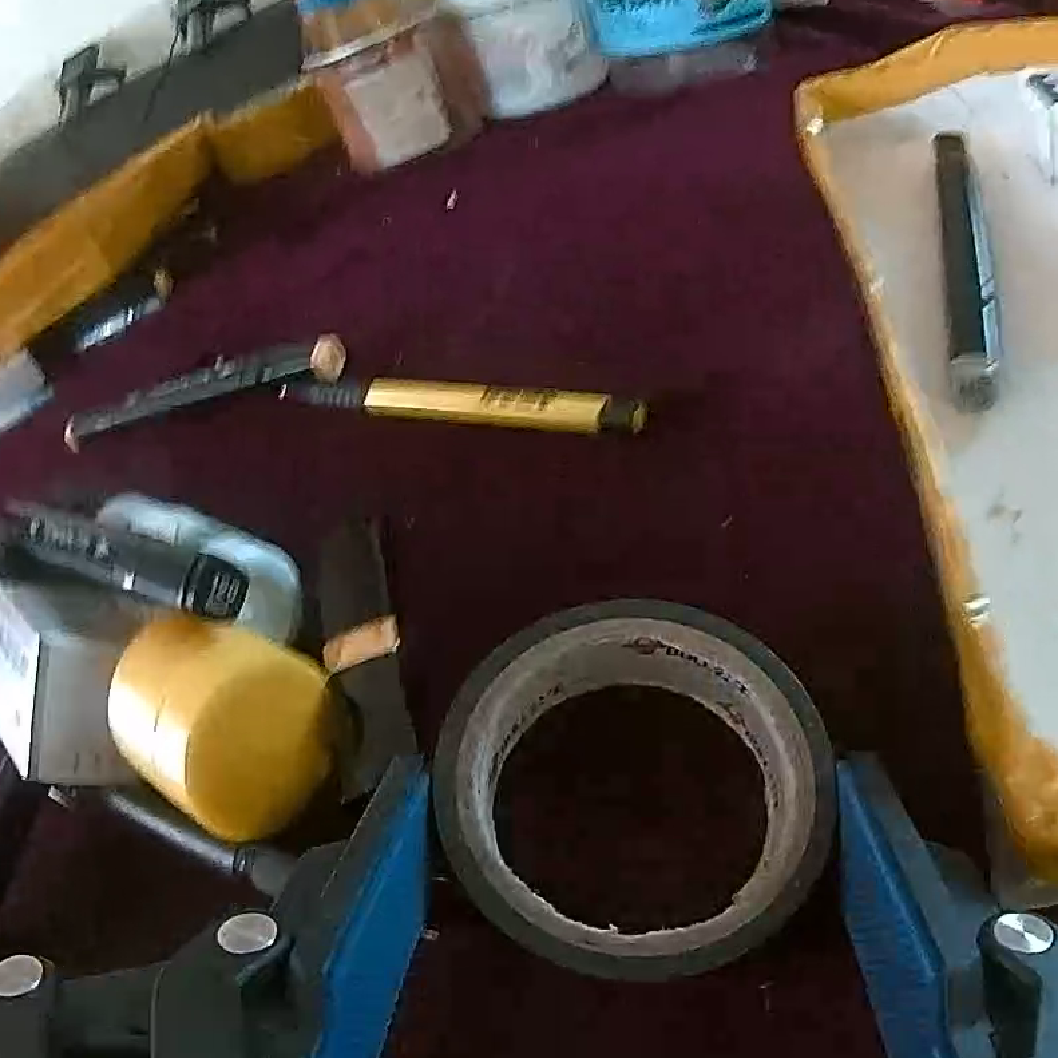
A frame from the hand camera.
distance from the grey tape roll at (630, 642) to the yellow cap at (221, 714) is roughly 0.077 m
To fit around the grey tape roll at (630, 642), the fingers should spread 0.056 m.
